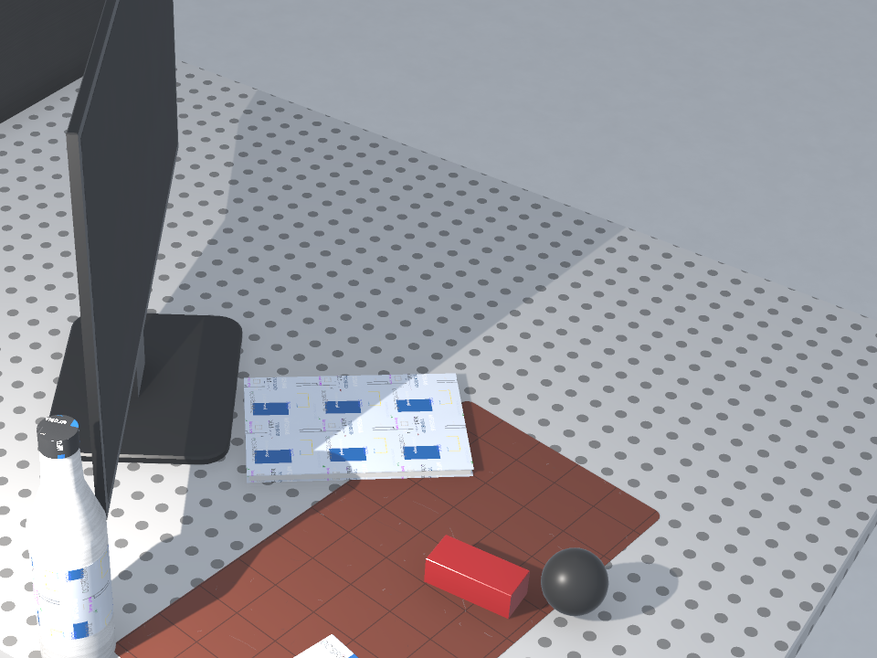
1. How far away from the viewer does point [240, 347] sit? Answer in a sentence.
Point [240, 347] lies at roughly 1.7 m from the camera.
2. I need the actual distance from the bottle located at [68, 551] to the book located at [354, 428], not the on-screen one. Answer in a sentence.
Measured in 3D, the distance from the bottle located at [68, 551] to the book located at [354, 428] is 0.4 m.
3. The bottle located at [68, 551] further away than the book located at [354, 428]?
no
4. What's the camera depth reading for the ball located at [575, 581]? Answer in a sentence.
The ball located at [575, 581] lies at roughly 1.4 m from the camera.
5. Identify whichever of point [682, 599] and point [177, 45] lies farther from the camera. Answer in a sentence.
Of the pair point [682, 599] and point [177, 45], the one farther out is point [177, 45].
